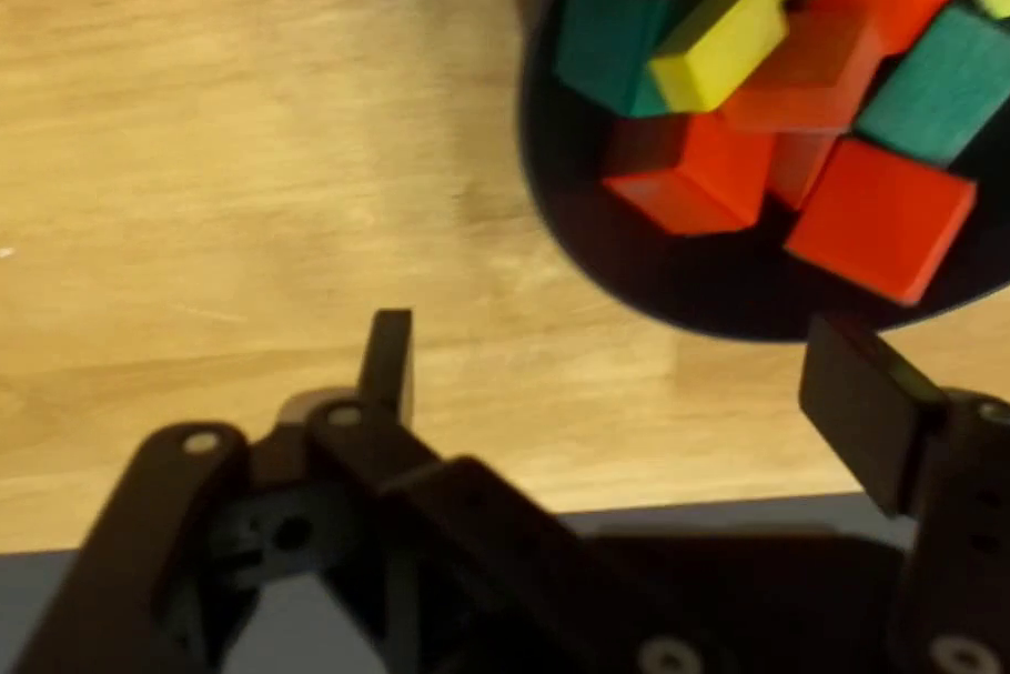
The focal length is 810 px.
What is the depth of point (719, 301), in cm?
24.6
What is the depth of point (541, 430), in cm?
39.0
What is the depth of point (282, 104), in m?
0.269
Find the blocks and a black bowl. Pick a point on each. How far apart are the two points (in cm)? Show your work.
Blocks: pixel (880, 219), depth: about 23.4 cm
Black bowl: pixel (714, 290), depth: about 24.7 cm
Gap across the image: about 4.8 cm
Depth gap = 24.7 - 23.4 = 1.3 cm
Straight-line distance = sqrt(gap across the image^2 + depth gap^2) = sqrt(4.8^2 + 1.3^2) = 5.0 cm
